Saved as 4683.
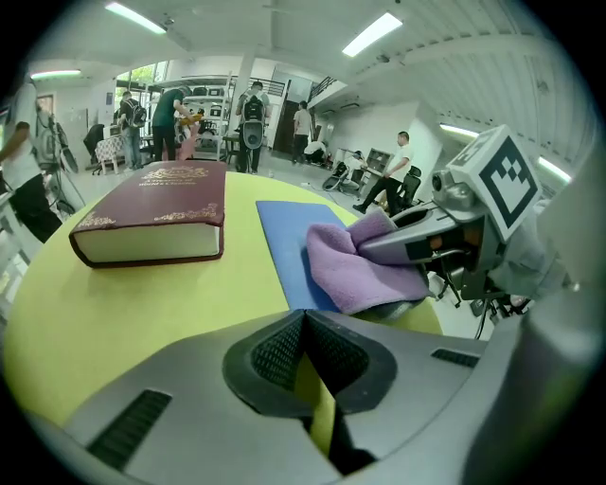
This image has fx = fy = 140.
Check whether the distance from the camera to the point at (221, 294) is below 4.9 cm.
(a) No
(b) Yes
a
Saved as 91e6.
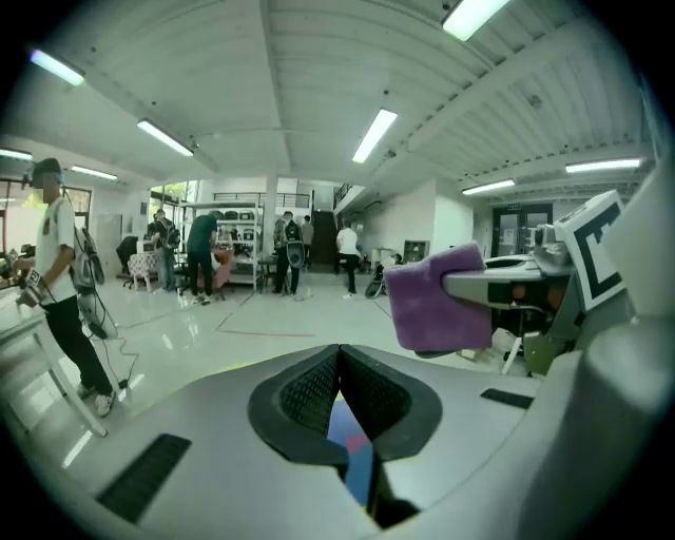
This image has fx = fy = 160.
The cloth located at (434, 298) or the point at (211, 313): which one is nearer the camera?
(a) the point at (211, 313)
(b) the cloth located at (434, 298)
b
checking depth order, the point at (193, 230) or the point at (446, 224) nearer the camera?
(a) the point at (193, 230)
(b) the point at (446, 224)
a
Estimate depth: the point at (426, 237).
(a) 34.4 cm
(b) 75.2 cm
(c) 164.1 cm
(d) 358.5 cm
d
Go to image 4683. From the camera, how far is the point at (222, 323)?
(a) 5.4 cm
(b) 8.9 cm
b
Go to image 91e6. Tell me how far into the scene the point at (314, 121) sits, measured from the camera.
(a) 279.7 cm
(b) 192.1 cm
b
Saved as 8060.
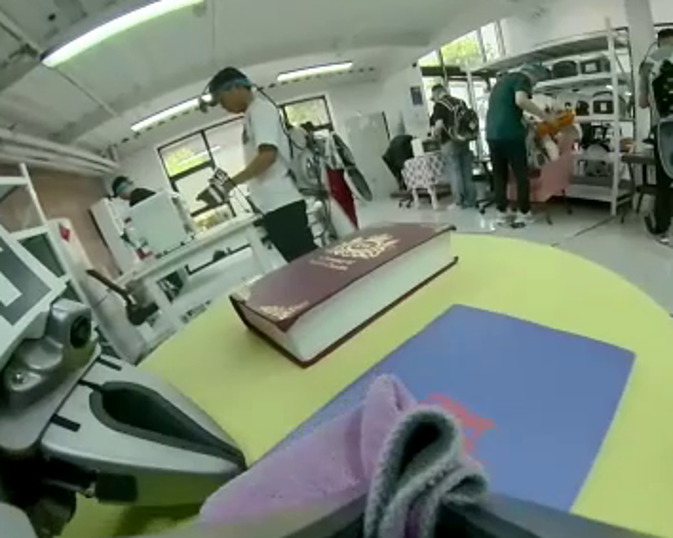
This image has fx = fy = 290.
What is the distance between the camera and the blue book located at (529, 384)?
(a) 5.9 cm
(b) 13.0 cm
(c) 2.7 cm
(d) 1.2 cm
b
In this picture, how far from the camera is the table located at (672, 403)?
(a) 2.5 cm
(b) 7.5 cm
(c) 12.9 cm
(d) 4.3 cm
b
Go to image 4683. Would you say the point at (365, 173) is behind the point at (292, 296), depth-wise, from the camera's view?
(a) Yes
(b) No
a
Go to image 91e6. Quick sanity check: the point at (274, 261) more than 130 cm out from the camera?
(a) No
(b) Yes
b
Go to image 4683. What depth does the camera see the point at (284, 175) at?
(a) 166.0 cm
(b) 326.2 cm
b
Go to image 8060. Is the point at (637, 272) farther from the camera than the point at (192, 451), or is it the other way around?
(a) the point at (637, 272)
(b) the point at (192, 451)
a
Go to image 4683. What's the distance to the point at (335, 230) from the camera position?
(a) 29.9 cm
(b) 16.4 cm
b
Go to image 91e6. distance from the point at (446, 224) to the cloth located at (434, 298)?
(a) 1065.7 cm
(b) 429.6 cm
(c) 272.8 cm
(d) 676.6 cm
b
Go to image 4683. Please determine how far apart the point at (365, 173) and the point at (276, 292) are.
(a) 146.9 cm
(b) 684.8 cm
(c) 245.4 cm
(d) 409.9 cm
d
